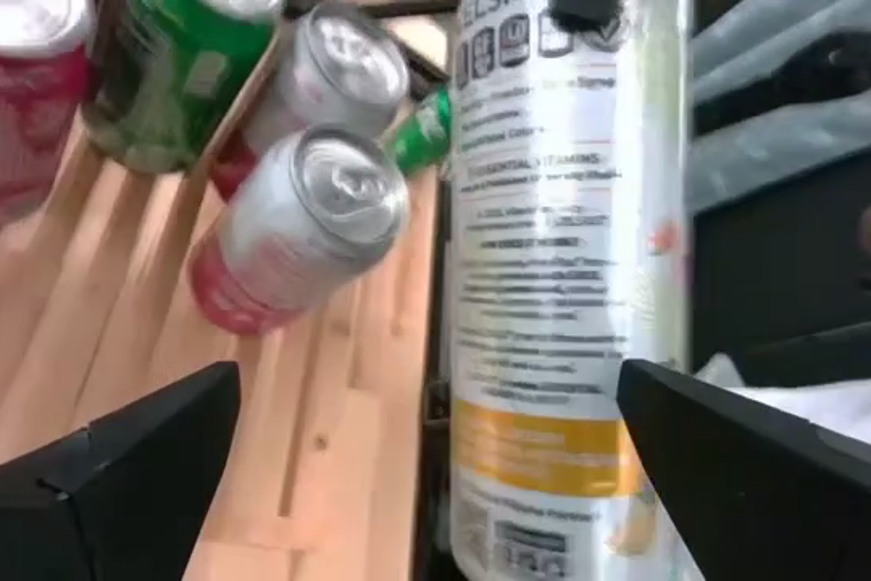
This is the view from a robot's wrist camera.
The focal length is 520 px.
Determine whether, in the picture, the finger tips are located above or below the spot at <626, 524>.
The finger tips appear above the spot at <626, 524> in the picture.
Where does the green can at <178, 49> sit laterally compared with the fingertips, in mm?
Roughly 93 mm left.
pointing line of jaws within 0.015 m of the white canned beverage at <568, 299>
no
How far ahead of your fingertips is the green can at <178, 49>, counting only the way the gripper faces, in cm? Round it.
That'd be 13 cm.
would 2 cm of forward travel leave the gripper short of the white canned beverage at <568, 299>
no
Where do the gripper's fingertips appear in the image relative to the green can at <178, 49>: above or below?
In the image, the gripper's fingertips are below the green can at <178, 49>.
